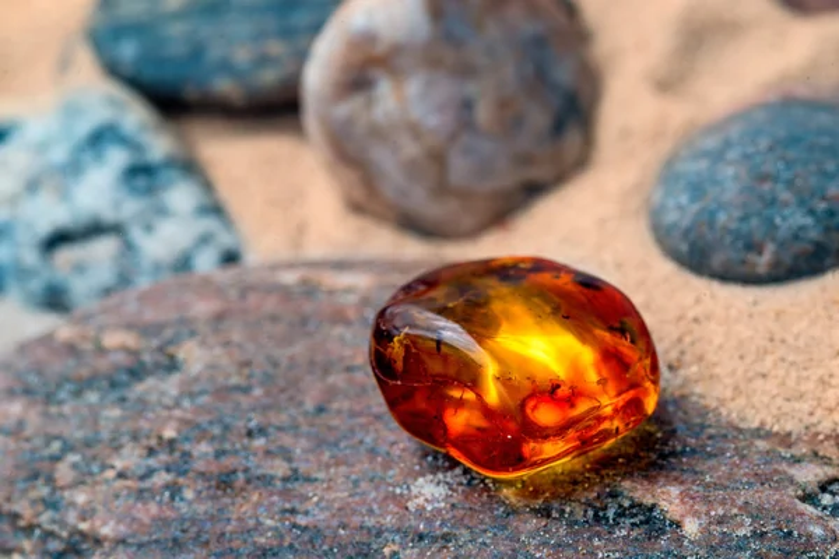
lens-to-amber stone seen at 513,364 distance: 13 centimetres.
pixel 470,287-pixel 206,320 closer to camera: Pixel 470,287.
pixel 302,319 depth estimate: 17 centimetres.
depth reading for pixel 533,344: 13 centimetres.
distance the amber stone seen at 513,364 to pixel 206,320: 6 centimetres.
